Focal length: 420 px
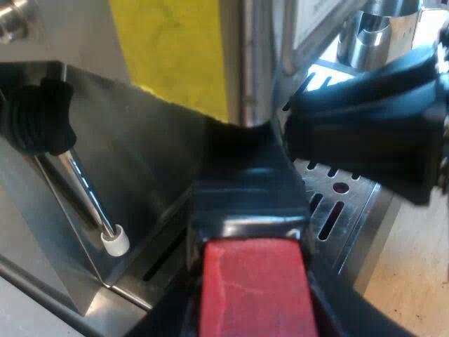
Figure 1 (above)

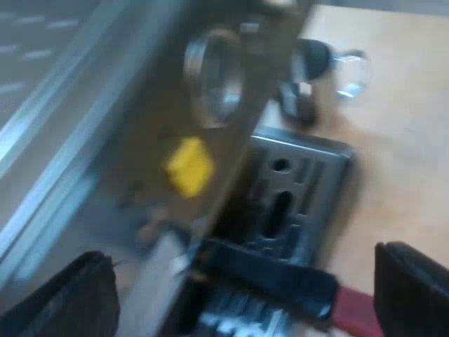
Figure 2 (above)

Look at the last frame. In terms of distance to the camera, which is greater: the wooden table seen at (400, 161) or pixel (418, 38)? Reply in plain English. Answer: The farther one is pixel (418, 38).
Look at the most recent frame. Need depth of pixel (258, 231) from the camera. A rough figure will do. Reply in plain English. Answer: Maybe 41cm.
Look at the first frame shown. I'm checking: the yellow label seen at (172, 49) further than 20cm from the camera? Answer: no
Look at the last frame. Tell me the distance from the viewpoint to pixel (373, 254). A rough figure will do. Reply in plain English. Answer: Pixel (373, 254) sits about 43cm away.
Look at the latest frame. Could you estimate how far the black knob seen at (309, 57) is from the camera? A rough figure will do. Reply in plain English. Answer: Depth: 50cm.
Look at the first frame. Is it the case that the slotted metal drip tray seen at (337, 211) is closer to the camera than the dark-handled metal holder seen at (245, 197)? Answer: no
